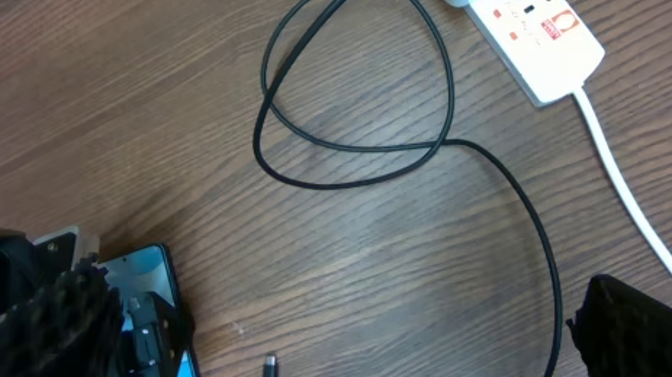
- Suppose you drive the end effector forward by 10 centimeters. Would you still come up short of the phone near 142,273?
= yes
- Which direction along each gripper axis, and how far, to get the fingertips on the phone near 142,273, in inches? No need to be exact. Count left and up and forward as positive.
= (+7, -8, +9)
